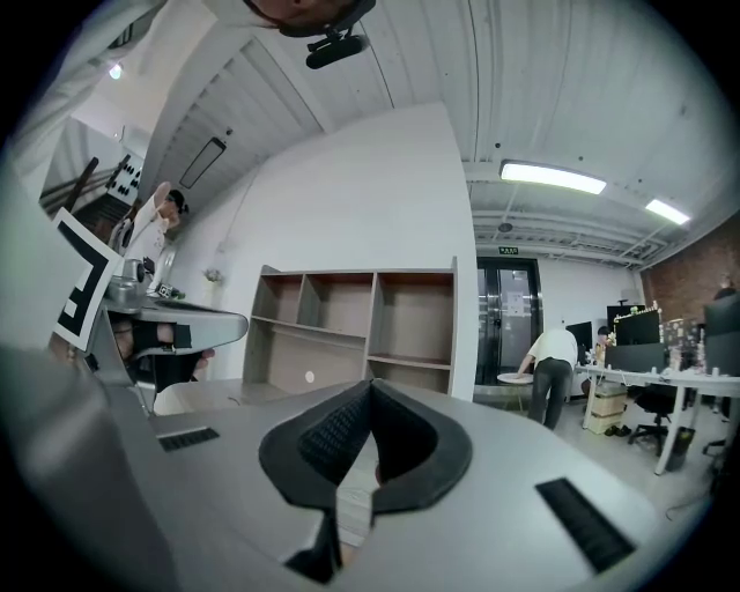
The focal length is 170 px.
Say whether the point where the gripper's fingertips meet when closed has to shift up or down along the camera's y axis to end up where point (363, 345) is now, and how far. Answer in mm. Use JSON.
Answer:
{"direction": "down", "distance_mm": 142}

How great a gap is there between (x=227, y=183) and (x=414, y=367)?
339.1cm

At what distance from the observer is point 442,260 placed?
644 millimetres

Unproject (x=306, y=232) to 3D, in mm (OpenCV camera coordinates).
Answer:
(-375, -355, 929)

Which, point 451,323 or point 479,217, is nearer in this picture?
point 451,323

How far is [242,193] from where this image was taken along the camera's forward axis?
60.87 inches

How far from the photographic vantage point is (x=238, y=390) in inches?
23.62

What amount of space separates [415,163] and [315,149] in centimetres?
100.5

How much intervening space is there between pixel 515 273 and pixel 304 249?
3597 mm

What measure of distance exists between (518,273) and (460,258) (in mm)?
3236

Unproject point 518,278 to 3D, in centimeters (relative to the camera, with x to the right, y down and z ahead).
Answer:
(275.5, -32.1, 272.1)

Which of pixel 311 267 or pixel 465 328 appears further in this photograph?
pixel 311 267

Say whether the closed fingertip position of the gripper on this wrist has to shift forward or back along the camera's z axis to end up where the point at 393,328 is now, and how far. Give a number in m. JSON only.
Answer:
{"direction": "forward", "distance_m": 0.537}

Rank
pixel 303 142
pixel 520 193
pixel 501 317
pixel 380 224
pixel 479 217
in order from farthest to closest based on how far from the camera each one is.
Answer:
pixel 501 317, pixel 479 217, pixel 520 193, pixel 303 142, pixel 380 224

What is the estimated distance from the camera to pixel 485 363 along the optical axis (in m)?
2.632

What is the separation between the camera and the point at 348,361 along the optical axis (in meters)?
0.673

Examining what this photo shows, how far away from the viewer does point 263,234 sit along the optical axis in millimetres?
1107

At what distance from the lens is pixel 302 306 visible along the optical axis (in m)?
0.680

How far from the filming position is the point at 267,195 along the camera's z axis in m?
1.257

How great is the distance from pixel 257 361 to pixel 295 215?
2.935ft

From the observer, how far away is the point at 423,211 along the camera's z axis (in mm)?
723

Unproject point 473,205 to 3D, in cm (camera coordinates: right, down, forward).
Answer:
(133.8, -119.4, 197.6)

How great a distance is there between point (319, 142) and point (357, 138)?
0.443 metres

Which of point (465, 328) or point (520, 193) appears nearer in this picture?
point (465, 328)

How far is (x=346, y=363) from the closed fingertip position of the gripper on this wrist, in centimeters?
62.0

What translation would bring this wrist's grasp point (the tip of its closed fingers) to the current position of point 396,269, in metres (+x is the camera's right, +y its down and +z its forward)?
(0.083, -0.135, 0.455)

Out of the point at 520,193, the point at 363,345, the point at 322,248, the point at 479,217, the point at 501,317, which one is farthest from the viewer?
the point at 501,317
